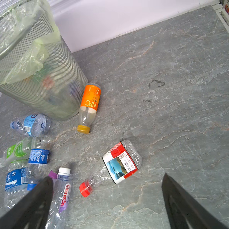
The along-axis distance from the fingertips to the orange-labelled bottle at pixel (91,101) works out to 32.5 cm.
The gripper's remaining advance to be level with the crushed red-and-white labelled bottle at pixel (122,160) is 17.1 cm.
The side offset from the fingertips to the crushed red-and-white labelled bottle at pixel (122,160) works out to 4.0 cm right.
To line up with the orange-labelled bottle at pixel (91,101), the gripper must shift left.
